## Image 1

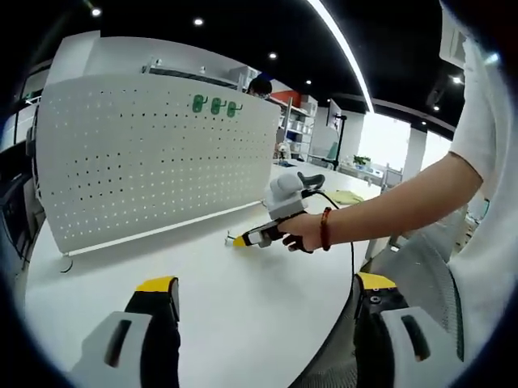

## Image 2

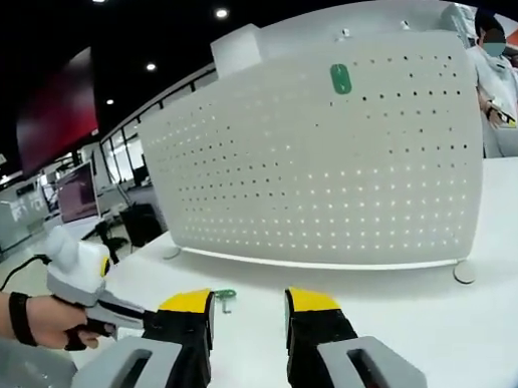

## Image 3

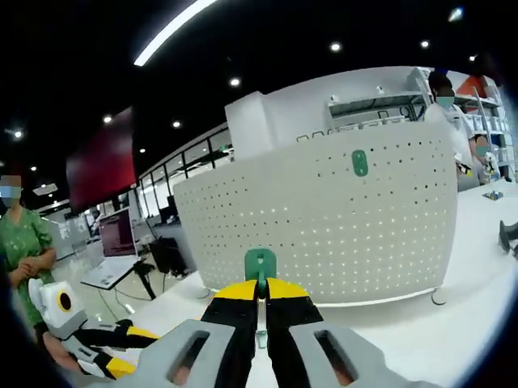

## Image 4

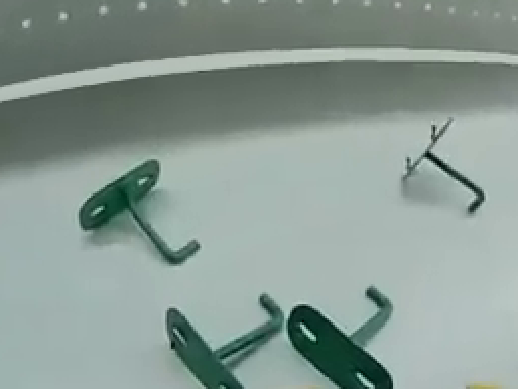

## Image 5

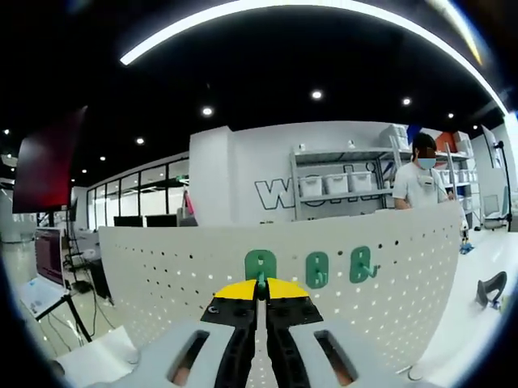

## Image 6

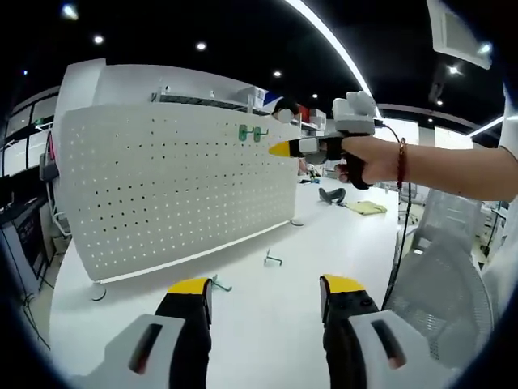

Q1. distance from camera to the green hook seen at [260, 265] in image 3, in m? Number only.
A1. 0.124

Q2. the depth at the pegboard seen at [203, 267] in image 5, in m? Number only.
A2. 0.195

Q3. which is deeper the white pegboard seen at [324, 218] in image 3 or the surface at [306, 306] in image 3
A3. white pegboard seen at [324, 218] in image 3

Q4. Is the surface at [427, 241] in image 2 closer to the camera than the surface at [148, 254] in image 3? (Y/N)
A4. Y.

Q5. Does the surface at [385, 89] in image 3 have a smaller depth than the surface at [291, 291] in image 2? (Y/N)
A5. N.

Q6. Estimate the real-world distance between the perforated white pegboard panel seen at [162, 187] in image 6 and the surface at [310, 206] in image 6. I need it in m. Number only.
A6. 0.745

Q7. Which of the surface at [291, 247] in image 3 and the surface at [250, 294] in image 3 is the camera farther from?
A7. surface at [291, 247] in image 3

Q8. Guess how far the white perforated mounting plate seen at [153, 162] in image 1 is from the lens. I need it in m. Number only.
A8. 0.314

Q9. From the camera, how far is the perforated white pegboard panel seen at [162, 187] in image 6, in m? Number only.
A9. 0.314

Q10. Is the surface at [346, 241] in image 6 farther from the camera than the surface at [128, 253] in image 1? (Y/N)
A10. Y.

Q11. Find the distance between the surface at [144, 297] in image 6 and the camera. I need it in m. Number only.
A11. 0.240

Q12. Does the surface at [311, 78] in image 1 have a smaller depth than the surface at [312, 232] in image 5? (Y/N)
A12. N.

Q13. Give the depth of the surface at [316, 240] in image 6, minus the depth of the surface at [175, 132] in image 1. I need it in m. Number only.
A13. 0.202

